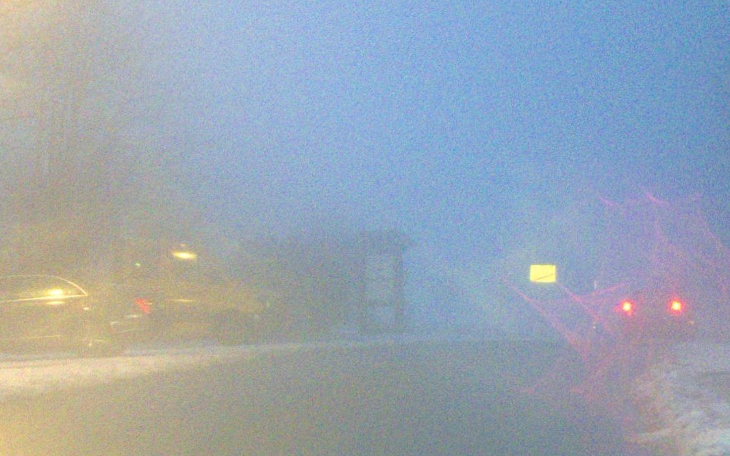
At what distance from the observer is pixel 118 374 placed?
2986cm

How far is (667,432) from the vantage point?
1937 centimetres

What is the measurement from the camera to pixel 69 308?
38.6 metres

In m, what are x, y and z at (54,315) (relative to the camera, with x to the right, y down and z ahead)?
(-5.13, 1.44, 38.71)

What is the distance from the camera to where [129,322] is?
38.5 m

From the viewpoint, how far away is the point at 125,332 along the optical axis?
38.6 metres

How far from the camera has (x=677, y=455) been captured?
1794cm

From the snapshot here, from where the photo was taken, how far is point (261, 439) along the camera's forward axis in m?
19.5

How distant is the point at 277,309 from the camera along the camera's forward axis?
1912 inches

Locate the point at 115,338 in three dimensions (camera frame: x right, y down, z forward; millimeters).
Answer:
(-4127, 1816, 38677)

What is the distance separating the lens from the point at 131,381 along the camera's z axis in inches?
1150
